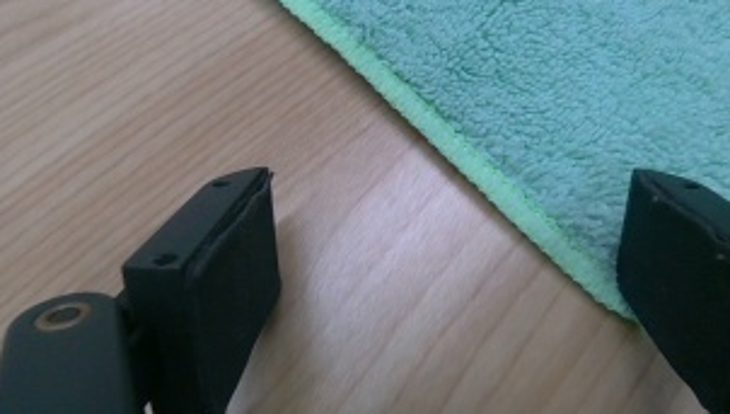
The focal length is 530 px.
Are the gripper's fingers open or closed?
The gripper's fingers are open.

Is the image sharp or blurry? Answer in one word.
Blurry

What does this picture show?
A green cloth lies on a wood-grain surface, with the black fingers of a gripper reaching in from the left and right.

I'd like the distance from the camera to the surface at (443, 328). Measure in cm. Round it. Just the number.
10

